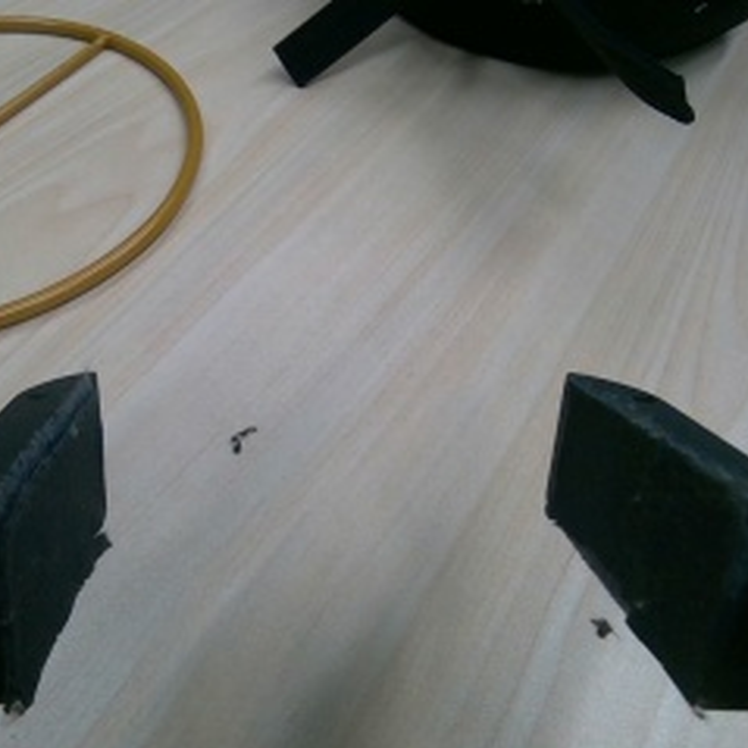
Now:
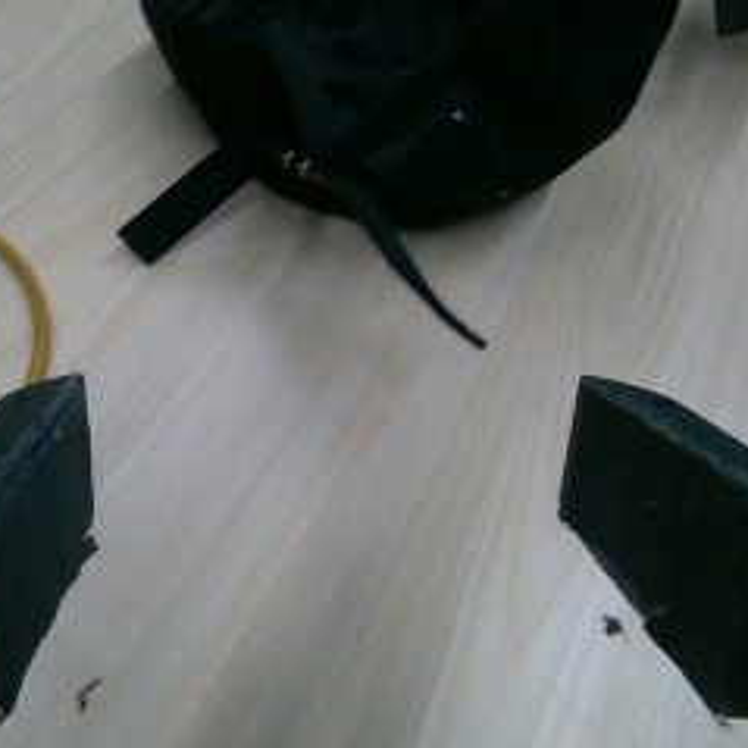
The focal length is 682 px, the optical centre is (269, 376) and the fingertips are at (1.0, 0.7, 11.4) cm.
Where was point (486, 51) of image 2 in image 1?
out of view
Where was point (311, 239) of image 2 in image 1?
[468, 76]
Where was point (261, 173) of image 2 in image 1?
[407, 13]
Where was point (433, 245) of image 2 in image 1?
[598, 90]
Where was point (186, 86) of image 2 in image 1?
out of view
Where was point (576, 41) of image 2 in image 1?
out of view
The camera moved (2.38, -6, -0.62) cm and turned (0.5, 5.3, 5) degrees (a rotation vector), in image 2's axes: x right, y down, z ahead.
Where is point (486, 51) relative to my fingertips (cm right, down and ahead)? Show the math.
Match in image 1: out of view, so can't triangulate
Estimated depth ≈ 19.6 cm
Right of the camera = (x - centre x) · depth / focal length = (486 - 269) · 19.6 / 682 = 6.2 cm
Down from the camera = (y - centre y) · depth / focal length = (51 - 376) · 19.6 / 682 = -9.3 cm
From the fingertips = (right, down, depth) - fingertips = (6.2, -9.3, 19.6) - (1.0, 0.7, 11.4) = (5.2, -10.0, 8.2) cm
Would the fingertips close on that exact spot? no
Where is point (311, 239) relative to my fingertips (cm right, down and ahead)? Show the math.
Match in image 1: (468, 76)
Lens distortion: small
Corrected for the turn = (468, 76) rotated by (-0.5, -5.3, -5) degrees = (375, 76)
Disparity in y = 76 - 239 = -163 px
Pixels from centre = 76 - 376 = -300 px
Depth = (focal length · move down - pixels from centre · move ahead) / disparity = (682 · (-6) - (-300) · (-0.62)) / (-163) = (-4092 - 186) / (-163) = -4278 / (-163) = 26.2 cm
Right of the camera = (x - centre x) · depth / focal length = (311 - 269) · 26.2 / 682 = 1.6 cm
Down from the camera = (y - centre y) · depth / focal length = (239 - 376) · 26.2 / 682 = -5.3 cm
From the fingertips = (right, down, depth) - fingertips = (1.6, -5.3, 26.2) - (1.0, 0.7, 11.4) = (0.6, -6.0, 14.8) cm
Would the fingertips close on that exact spot? no
